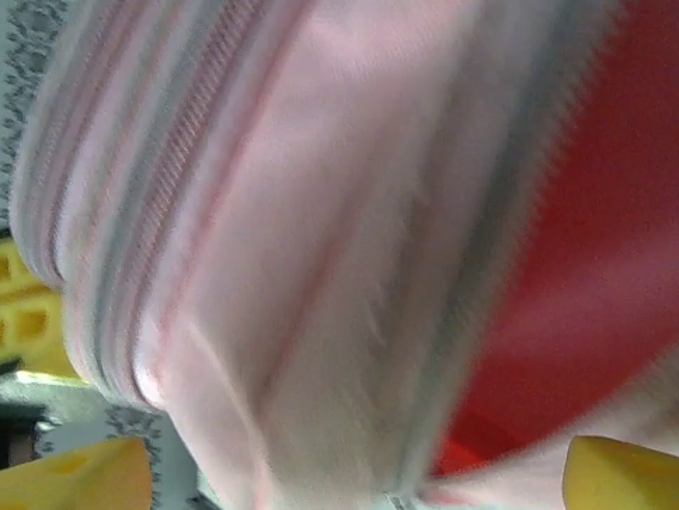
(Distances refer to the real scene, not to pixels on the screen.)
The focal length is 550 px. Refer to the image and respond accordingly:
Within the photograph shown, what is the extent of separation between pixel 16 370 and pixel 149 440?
0.662 meters

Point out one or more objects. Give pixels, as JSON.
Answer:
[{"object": "blurred bag", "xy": [312, 193]}]

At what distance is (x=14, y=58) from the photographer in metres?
0.739

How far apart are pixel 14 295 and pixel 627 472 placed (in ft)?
0.576

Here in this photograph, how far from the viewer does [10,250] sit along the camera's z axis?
181 millimetres

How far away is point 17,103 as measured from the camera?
2.411 feet

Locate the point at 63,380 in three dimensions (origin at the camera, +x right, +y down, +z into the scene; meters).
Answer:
(-0.083, 0.038, 0.168)

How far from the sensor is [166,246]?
4.43 inches

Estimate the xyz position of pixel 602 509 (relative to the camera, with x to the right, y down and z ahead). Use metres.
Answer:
(0.039, 0.038, 0.080)

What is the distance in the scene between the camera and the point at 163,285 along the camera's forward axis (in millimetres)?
114

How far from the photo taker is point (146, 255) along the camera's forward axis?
0.115 meters

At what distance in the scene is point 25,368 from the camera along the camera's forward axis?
163mm

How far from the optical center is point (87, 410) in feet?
0.637

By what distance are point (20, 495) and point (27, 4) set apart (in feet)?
2.837
